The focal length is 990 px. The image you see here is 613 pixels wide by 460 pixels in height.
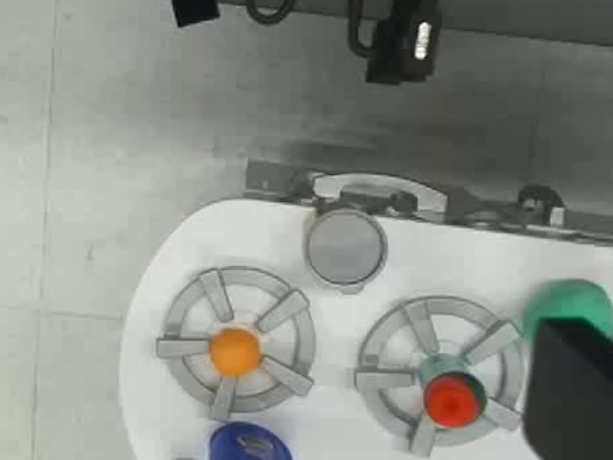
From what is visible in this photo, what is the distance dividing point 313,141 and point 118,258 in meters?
0.309

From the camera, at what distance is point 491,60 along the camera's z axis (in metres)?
1.352

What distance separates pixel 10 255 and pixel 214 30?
0.422 metres

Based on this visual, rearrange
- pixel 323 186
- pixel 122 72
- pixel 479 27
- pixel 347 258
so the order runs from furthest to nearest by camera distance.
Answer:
pixel 122 72 → pixel 323 186 → pixel 347 258 → pixel 479 27

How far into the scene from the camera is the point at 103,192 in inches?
53.46

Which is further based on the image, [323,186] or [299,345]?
[323,186]

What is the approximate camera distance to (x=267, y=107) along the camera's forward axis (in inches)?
53.19

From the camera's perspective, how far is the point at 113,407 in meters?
1.400

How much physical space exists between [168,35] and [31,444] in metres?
0.618

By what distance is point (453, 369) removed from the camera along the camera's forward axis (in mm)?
884

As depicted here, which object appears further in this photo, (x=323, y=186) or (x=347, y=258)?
(x=323, y=186)

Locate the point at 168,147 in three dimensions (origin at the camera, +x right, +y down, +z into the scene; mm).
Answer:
(-187, -113, 1353)

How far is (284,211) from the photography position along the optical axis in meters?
0.885

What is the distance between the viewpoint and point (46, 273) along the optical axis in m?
1.370

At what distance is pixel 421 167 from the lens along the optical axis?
1.369 m

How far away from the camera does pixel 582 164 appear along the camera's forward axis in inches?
53.97

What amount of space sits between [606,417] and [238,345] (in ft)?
2.387

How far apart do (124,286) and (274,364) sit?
1.789 ft

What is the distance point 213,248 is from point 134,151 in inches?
19.90

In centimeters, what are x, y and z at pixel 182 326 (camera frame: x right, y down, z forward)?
(-11.0, 8.6, 88.9)

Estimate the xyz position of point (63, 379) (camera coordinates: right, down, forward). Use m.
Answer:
(-0.347, 0.215, 1.393)

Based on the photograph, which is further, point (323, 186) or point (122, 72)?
point (122, 72)

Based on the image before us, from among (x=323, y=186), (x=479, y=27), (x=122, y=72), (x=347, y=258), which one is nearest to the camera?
(x=479, y=27)
